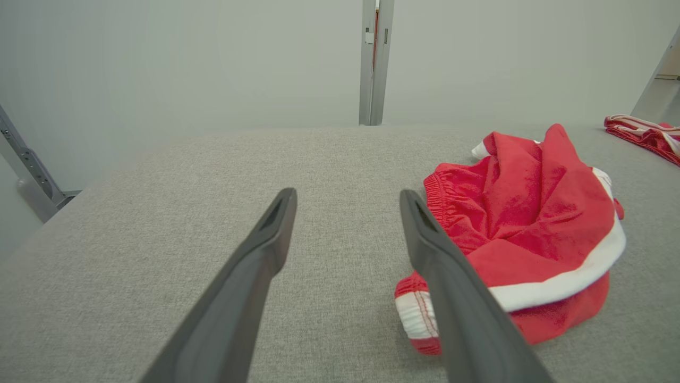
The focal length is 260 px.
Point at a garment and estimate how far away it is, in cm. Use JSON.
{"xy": [525, 208], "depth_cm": 21.9}
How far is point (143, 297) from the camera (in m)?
0.192
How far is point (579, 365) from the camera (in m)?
0.158
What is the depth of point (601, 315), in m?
0.180
